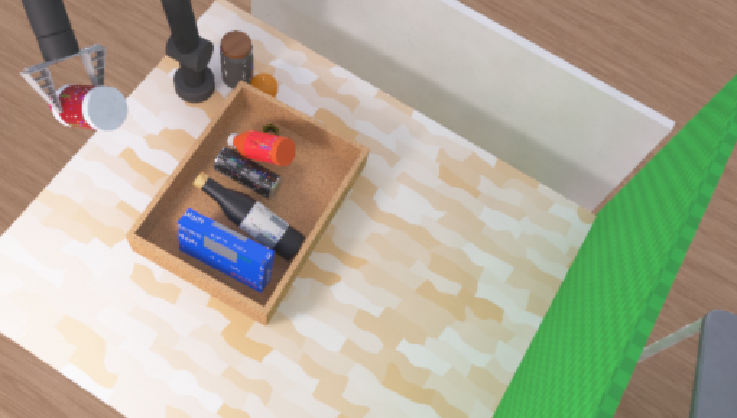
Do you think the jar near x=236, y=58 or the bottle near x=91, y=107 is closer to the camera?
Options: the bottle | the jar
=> the bottle
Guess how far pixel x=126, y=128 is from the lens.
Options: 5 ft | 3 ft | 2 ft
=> 5 ft
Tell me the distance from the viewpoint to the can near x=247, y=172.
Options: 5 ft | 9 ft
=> 5 ft
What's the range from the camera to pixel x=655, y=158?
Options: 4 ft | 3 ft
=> 4 ft
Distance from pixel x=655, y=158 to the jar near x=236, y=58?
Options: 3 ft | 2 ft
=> 3 ft
